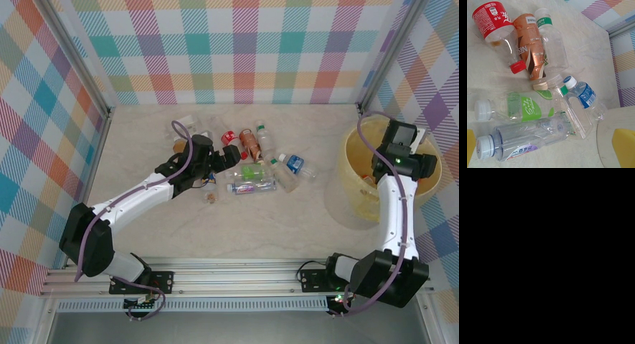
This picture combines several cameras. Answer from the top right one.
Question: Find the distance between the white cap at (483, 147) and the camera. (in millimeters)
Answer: 190 mm.

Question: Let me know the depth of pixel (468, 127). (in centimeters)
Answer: Around 21.6 cm.

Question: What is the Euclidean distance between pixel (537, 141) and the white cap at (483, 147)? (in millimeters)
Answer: approx 89 mm

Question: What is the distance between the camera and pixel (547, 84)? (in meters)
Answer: I'd estimate 0.311 m.

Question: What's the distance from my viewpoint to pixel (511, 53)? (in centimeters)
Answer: 25.8 cm or so.

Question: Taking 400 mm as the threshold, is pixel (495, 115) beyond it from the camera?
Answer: No.

